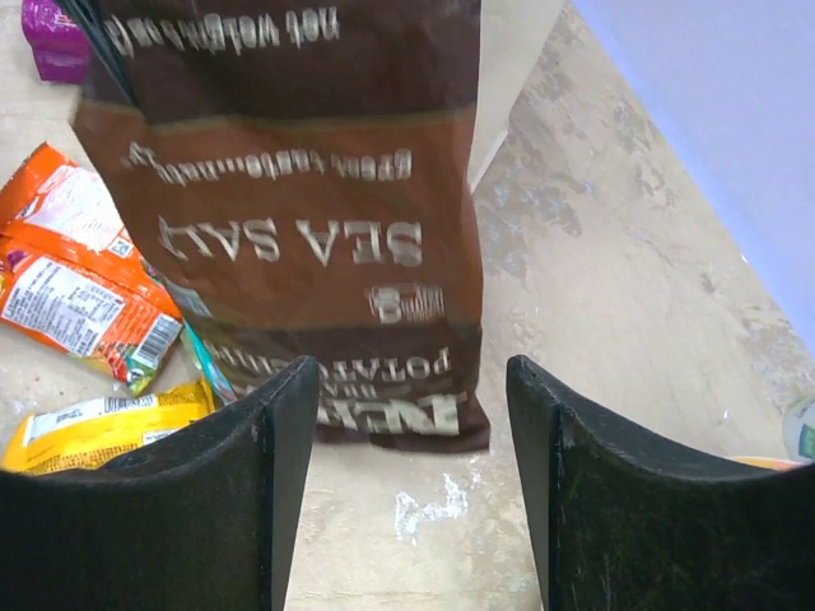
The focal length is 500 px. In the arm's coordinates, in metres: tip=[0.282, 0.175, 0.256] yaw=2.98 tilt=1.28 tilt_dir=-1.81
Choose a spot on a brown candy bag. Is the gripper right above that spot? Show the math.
Brown candy bag: at (282, 168)
Going straight down, the gripper lands at: (335, 452)
Offset right in the image ≈ -0.045 m
Offset up in the image ≈ 0.071 m
Image right, in the arm's axes = (cos(yaw), sin(yaw)) = (cos(2.98), sin(2.98)) = (-0.987, 0.161)
Image up, in the arm's axes = (-sin(yaw), cos(yaw)) = (-0.161, -0.987)
Move = offset right × image right + offset up × image up = -0.045 × (-0.987, 0.161) + 0.071 × (-0.161, -0.987) = (0.033, -0.077) m
Target = tip + move = (0.282, 0.175) + (0.033, -0.077) = (0.315, 0.098) m
Length of the move = √(0.033² + (-0.077)²) = 0.084 m
Lined up (within 0.02 m)? 0.084 ≥ 0.02, so no
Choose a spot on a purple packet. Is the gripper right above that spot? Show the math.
Purple packet: at (60, 47)
Going straight down, the gripper lands at: (335, 452)
Offset right in the image ≈ -0.234 m
Offset up in the image ≈ 0.293 m
Image right, in the arm's axes = (cos(yaw), sin(yaw)) = (cos(2.98), sin(2.98)) = (-0.987, 0.161)
Image up, in the arm's axes = (-sin(yaw), cos(yaw)) = (-0.161, -0.987)
Move = offset right × image right + offset up × image up = -0.234 × (-0.987, 0.161) + 0.293 × (-0.161, -0.987) = (0.184, -0.327) m
Target = tip + move = (0.282, 0.175) + (0.184, -0.327) = (0.466, -0.152) m
Length of the move = √(0.184² + (-0.327)²) = 0.375 m
Lined up (within 0.02 m)? 0.375 ≥ 0.02, so no
